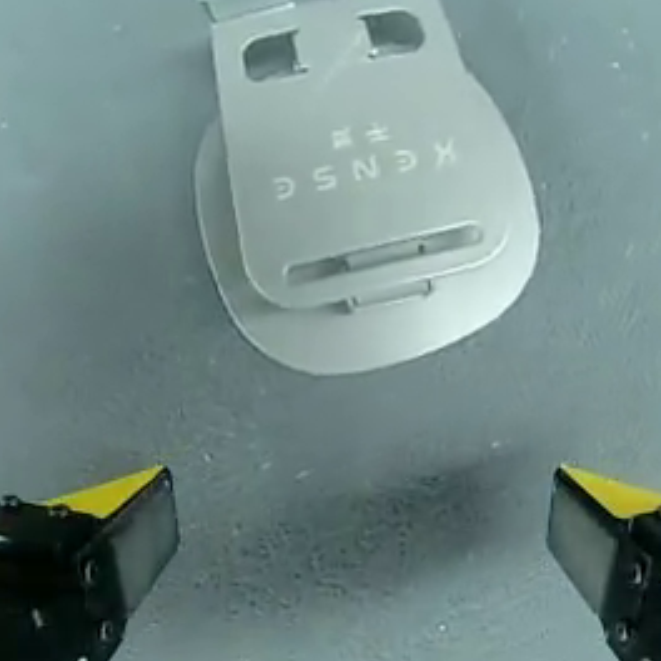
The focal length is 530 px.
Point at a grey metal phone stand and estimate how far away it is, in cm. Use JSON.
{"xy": [351, 194], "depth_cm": 11.3}
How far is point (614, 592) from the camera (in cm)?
7.1
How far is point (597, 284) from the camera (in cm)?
13.2
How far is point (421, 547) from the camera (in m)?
0.125
